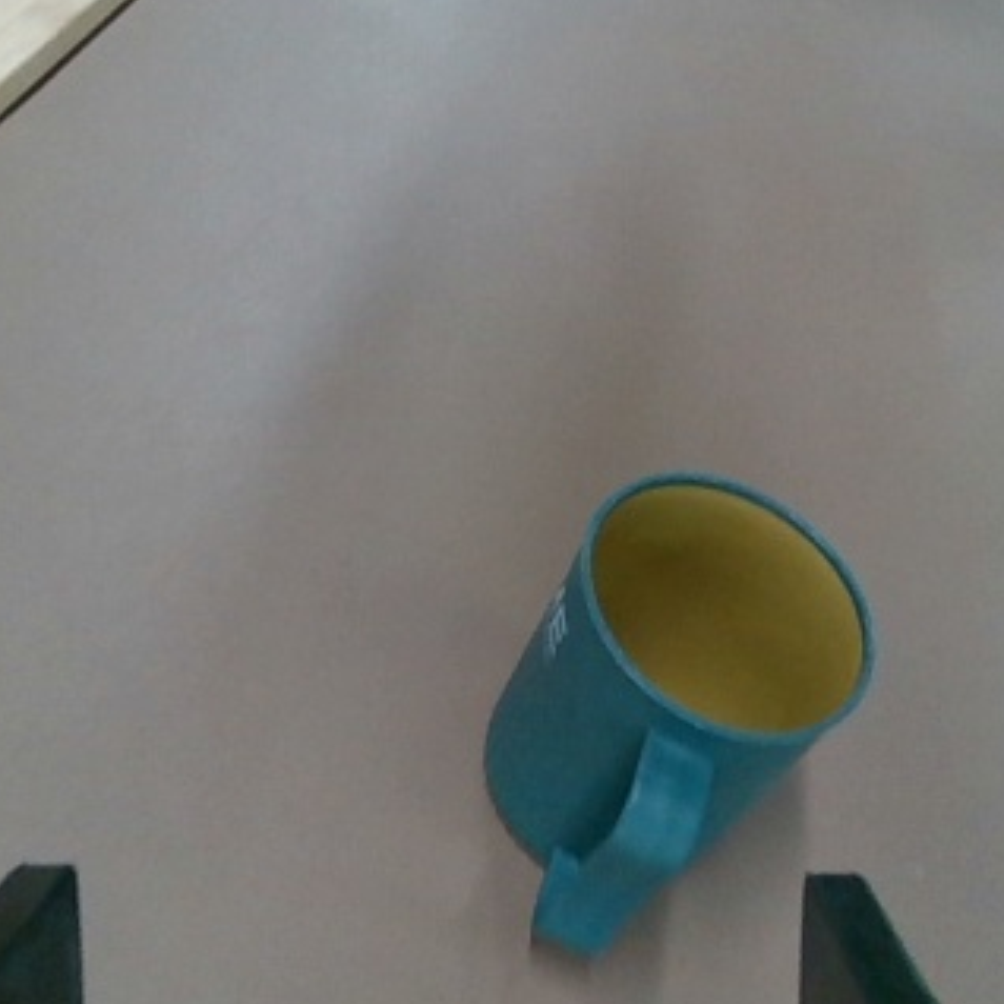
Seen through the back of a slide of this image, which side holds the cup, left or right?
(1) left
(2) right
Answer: (1)
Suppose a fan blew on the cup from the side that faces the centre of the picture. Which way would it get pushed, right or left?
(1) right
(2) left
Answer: (1)
